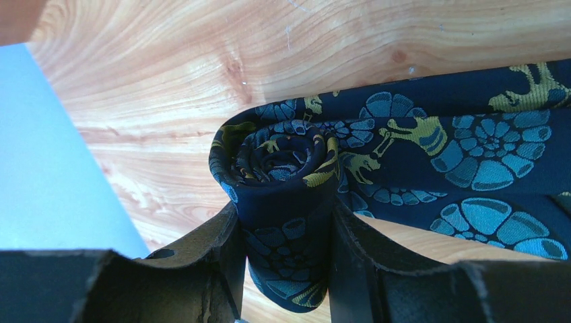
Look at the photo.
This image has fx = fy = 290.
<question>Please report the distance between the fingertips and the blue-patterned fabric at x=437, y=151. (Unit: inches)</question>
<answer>approximately 2.9 inches</answer>
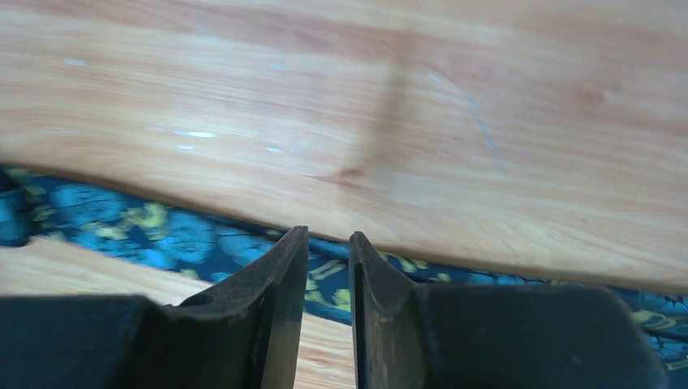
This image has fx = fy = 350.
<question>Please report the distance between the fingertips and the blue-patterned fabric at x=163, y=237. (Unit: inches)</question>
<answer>approximately 4.5 inches</answer>
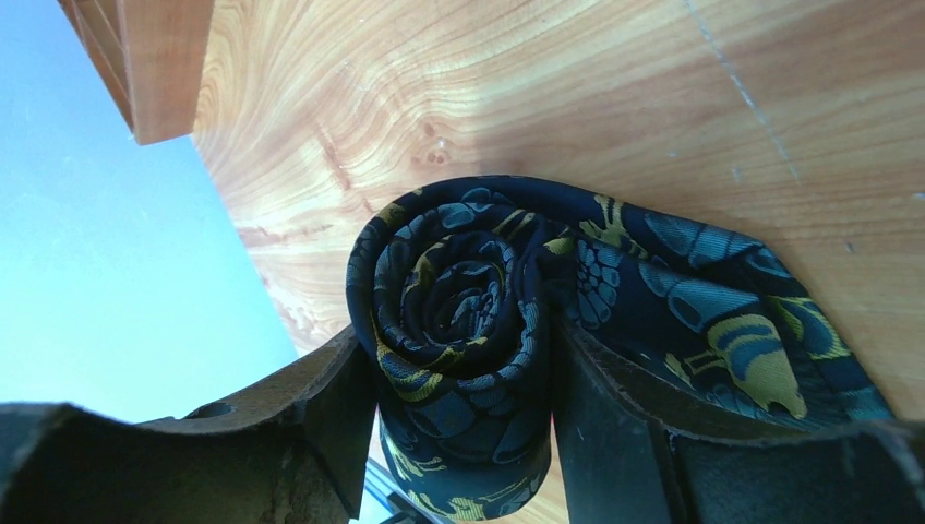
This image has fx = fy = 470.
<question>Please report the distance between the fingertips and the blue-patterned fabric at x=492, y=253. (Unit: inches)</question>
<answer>approximately 1.1 inches</answer>
